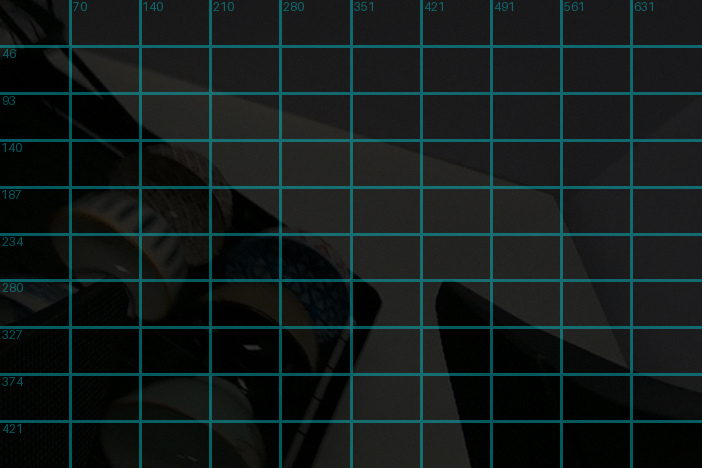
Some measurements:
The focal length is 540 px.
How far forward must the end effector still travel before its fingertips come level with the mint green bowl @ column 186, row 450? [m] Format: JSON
{"estimate_m": 0.038}
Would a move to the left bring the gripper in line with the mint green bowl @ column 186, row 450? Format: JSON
{"estimate": true}
